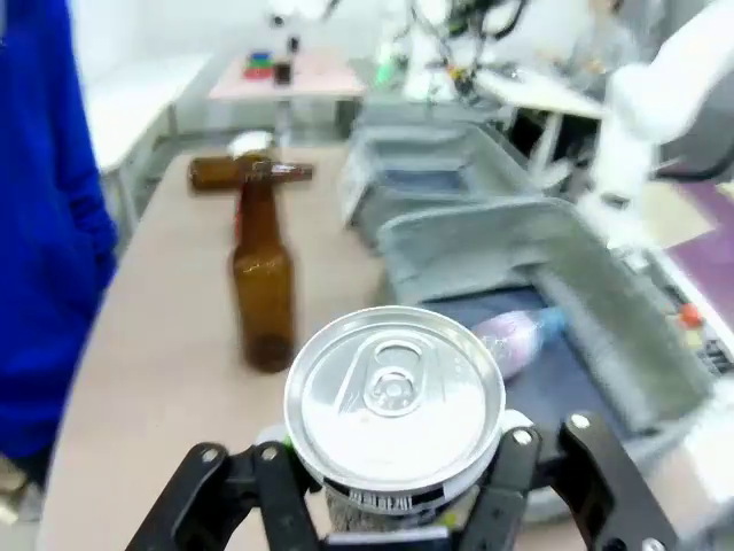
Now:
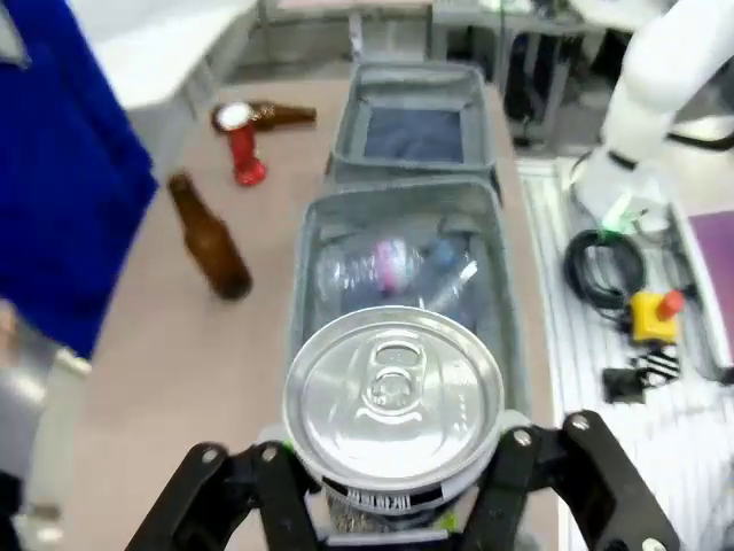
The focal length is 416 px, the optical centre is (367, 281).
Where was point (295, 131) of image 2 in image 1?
[293, 191]
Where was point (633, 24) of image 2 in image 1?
[550, 105]
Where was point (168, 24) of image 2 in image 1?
[100, 103]
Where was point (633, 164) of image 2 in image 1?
[624, 203]
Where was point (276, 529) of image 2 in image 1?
on the gripper
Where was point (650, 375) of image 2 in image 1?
hidden
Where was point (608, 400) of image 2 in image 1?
[669, 418]
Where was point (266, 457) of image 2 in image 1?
on the gripper
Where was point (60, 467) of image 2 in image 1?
out of view
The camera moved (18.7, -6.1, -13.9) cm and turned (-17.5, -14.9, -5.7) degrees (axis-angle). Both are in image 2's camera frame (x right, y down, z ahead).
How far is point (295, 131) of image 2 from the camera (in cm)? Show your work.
Match in image 1: (293, 191)
Lens distortion: too large to triangulate
Depth ≈ 69.7 cm
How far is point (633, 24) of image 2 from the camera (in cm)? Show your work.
Match in image 1: (550, 105)
Lens distortion: too large to triangulate
Depth ≈ 117.6 cm
